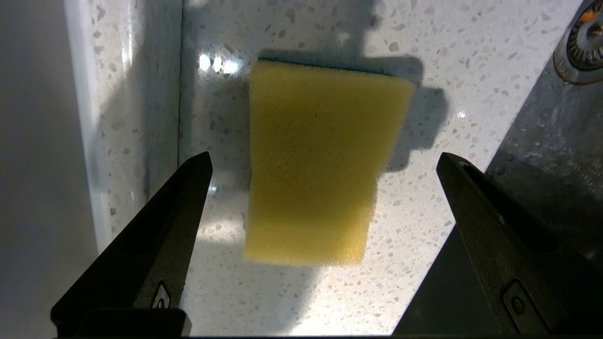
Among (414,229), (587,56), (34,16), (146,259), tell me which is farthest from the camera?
(587,56)

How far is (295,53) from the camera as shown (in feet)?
0.39

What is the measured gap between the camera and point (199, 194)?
0.11 m

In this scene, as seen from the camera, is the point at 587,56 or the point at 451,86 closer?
the point at 451,86

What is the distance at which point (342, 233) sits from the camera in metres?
0.14

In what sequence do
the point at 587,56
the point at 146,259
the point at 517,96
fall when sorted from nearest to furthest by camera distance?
the point at 146,259 → the point at 517,96 → the point at 587,56

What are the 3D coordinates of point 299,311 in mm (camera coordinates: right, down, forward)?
(-3, 86, 190)

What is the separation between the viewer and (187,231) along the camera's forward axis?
9.5cm

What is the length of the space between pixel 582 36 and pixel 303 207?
0.42 meters

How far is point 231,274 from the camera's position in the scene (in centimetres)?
16.8

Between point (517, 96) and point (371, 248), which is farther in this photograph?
point (371, 248)

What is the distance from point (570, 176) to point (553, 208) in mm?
54

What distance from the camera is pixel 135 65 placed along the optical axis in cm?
8.4

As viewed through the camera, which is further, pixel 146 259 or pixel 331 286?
pixel 331 286

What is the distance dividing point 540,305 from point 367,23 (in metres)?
0.10

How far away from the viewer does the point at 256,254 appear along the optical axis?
147 millimetres

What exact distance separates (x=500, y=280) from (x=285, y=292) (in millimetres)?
122

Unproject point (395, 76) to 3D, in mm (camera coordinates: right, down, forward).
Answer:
(37, -40, 125)

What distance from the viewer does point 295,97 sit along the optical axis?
0.11m

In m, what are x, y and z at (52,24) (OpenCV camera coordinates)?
(-0.091, -0.054, 0.108)

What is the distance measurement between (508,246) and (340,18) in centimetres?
9.2

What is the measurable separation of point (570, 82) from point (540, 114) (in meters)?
0.05

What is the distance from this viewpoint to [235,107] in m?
0.13
